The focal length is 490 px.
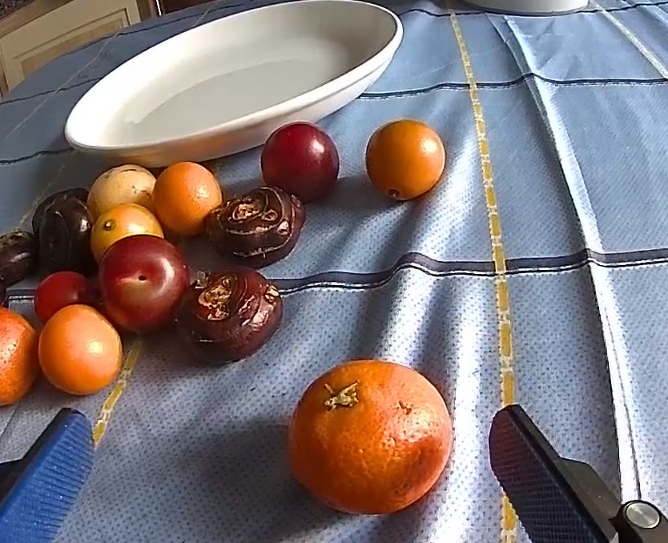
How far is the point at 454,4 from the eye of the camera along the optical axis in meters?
0.436

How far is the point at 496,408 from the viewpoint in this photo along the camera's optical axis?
152mm

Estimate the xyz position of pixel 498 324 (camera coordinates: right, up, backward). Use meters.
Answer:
(0.061, -0.020, -0.175)

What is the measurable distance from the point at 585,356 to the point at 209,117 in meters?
0.288

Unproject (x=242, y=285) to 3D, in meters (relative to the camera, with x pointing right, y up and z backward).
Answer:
(-0.035, -0.005, -0.186)

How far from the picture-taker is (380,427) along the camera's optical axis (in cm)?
12.0

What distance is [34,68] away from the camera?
1190 millimetres

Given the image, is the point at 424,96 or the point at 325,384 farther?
the point at 424,96

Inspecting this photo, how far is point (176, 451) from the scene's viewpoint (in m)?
0.162

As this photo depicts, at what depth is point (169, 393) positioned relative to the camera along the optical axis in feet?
0.596

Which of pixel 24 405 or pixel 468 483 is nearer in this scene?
pixel 468 483

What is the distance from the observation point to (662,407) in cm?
13.5

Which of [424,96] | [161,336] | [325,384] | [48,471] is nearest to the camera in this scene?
[48,471]

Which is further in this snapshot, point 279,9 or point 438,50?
point 279,9

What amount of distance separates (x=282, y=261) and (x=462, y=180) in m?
0.097

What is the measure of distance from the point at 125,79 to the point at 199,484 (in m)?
0.367

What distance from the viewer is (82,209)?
0.756ft

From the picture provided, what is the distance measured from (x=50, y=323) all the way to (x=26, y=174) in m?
0.263

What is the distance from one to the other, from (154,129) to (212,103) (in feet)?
0.157

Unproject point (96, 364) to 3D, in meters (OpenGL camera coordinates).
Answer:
(-0.092, -0.036, -0.173)

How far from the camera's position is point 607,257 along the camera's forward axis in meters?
0.185

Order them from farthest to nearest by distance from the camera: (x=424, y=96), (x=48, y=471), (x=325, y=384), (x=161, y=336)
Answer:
(x=424, y=96), (x=161, y=336), (x=325, y=384), (x=48, y=471)

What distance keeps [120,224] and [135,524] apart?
0.133m
